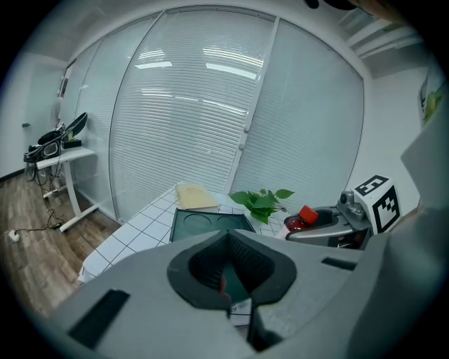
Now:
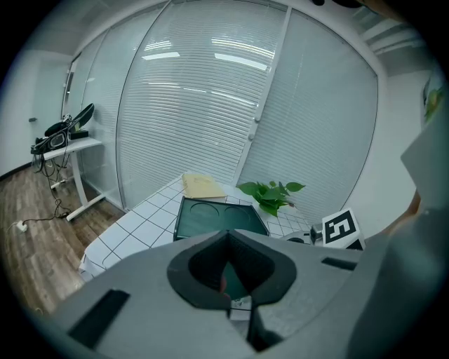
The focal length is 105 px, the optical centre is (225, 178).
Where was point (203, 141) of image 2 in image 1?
[194, 151]
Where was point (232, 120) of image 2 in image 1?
[223, 128]
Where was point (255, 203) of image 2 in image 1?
[247, 212]
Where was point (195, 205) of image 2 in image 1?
[188, 216]
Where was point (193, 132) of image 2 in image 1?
[185, 143]
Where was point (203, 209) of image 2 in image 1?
[196, 220]
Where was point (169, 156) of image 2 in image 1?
[162, 166]
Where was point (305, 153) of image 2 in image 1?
[294, 159]
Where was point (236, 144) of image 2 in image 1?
[226, 153]
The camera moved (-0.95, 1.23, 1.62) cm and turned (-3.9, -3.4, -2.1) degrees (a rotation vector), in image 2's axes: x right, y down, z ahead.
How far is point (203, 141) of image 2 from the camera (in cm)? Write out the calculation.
In image 1: (194, 151)
Lens distortion: small
Without the rotation = (194, 151) rotated by (3.9, 3.4, 2.1) degrees = (201, 143)
Shift in x = 201 - 203 = -2 px, too small to triangulate
Depth by eye: about 63.8 cm
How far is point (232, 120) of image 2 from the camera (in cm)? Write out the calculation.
In image 1: (223, 128)
Lens distortion: too large to triangulate
Depth by eye: about 57.6 cm
